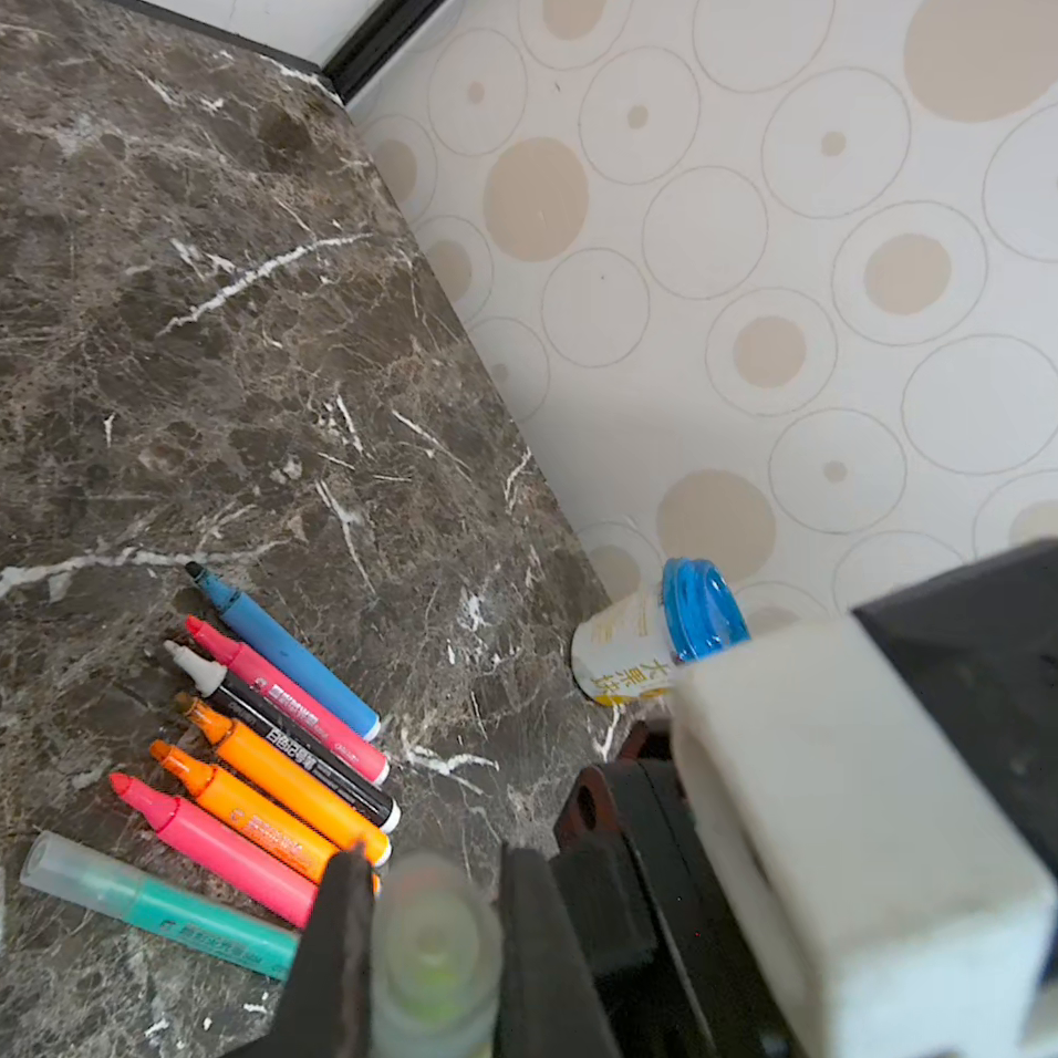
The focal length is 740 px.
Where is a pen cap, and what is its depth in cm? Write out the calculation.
Position in the image: (79, 874)
Opposite edges: (28, 855), (135, 899)
Size in pixels = √((135 - 28)² + (899 - 855)²) = 116 px
Physical size ≈ 3.8 cm
Distance = focal length × physical size / size in pixels = 740 × 3.8 / 116 = 24.2 cm
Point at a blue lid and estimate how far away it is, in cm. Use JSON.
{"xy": [706, 625], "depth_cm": 51.5}
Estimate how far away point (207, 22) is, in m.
0.602
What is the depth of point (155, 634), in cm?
31.6
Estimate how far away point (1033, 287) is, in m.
0.553
